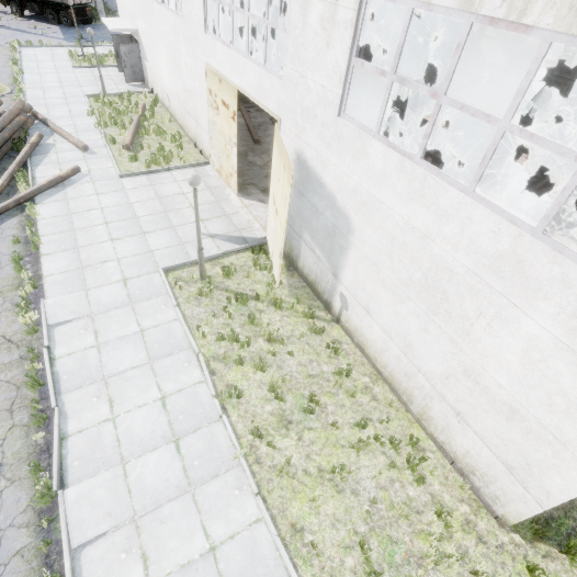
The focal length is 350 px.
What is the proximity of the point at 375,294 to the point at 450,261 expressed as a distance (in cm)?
220

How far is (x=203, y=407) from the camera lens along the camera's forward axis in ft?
25.2

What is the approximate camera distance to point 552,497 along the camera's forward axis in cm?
563

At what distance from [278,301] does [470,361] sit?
5255 millimetres

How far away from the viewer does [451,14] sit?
474cm

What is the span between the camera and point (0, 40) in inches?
1028

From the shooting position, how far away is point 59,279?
32.1 ft

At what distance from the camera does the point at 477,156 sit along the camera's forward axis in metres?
15.2

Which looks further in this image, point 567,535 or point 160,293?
point 160,293

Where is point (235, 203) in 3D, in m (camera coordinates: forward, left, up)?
(13.36, 2.06, 3.30)

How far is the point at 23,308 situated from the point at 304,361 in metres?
6.94

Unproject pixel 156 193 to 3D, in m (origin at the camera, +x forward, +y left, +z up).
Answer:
(13.32, 5.12, 3.69)

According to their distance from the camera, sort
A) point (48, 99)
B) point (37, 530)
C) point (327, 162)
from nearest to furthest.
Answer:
1. point (37, 530)
2. point (327, 162)
3. point (48, 99)

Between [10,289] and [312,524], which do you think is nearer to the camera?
[312,524]

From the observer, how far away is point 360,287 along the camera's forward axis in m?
8.33

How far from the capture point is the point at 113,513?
20.2 feet

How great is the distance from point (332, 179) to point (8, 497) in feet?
28.7

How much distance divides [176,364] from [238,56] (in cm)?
900

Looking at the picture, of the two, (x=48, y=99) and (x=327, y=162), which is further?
(x=48, y=99)

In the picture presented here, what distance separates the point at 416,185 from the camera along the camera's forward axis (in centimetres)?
605

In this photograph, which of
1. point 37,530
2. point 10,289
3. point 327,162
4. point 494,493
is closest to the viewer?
point 37,530

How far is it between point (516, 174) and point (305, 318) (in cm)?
1488

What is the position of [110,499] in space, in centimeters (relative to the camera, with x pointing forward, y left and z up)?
(629, 317, -373)
